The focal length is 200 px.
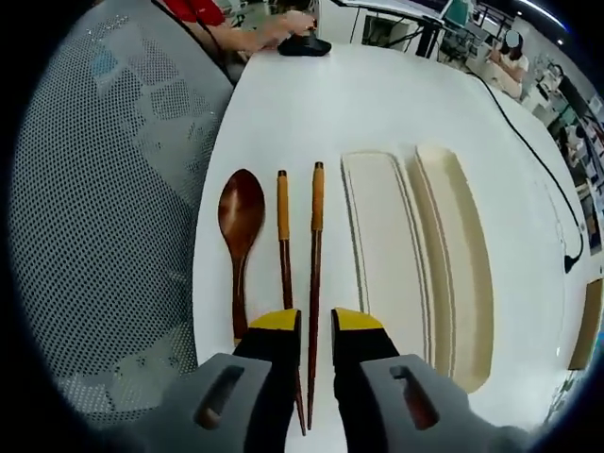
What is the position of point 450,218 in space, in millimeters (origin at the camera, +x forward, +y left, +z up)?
(150, -125, 2)

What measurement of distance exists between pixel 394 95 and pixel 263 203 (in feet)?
0.76

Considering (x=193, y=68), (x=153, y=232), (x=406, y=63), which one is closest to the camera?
(x=153, y=232)

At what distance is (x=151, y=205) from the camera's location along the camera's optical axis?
0.13 m

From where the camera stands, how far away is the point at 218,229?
15.5 centimetres

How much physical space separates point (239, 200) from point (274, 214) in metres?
0.03

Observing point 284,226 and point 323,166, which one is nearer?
point 284,226

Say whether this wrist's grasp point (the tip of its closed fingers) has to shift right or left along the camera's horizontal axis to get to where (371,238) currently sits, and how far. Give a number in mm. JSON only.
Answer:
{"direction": "right", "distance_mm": 35}

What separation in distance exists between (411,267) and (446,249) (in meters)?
0.03

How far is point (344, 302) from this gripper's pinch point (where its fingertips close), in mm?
15

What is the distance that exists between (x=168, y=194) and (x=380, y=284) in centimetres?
20.1

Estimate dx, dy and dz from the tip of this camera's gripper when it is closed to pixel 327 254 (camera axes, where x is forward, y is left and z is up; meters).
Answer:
(0.020, 0.000, 0.030)

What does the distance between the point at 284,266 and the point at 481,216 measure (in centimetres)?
20.6

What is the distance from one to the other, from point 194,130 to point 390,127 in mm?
223

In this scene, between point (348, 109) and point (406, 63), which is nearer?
point (348, 109)

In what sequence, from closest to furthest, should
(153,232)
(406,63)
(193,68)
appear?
1. (153,232)
2. (193,68)
3. (406,63)

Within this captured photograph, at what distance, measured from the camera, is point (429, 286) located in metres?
0.14

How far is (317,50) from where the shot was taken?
0.848ft

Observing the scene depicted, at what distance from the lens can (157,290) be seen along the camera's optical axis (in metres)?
0.12

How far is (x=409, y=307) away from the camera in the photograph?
13.1 centimetres

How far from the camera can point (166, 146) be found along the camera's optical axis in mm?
149

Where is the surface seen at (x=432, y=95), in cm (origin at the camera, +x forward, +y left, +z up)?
(23.3, -19.5, 20.2)

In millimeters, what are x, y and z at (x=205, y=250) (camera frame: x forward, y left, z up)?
(148, 89, -25)

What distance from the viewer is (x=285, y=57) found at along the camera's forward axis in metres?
0.27

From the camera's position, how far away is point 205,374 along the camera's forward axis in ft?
0.15

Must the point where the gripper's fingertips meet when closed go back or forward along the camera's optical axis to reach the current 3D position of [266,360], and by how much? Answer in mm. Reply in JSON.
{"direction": "back", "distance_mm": 66}
